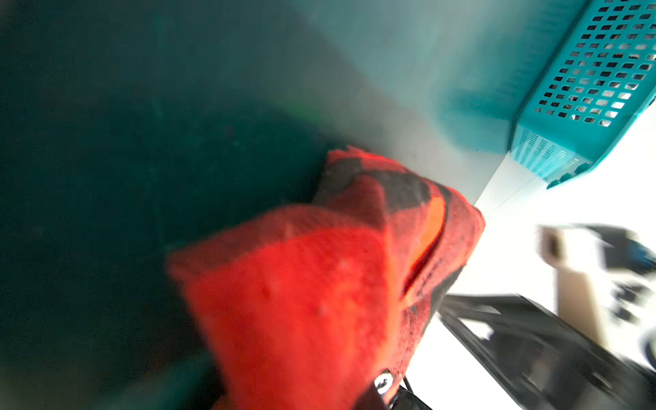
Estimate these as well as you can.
**Question:** What is the range offset of the teal plastic basket at x=585, y=89 behind the point at x=341, y=318?
**Answer:** It's 22.0cm farther away.

**Question:** What's the camera's distance to the point at x=587, y=31?
**Answer:** Somewhere near 29.0cm.

**Question:** Please tell me the depth of the point at x=585, y=288 as seen from the camera.
**Answer:** The depth is 17.3cm.

**Question:** How far off is the point at x=588, y=285 from whoever took this picture?
**Answer:** 17.0cm.

**Question:** At what distance from the camera does the point at x=565, y=79 appear?
**Answer:** Maybe 30.0cm.

**Question:** I want to know how far the point at x=538, y=145 is from the camera.
**Answer:** Approximately 35.1cm.

**Question:** Find the distance between the point at x=546, y=74 and the camera.
**Answer:** 31.1cm or so.

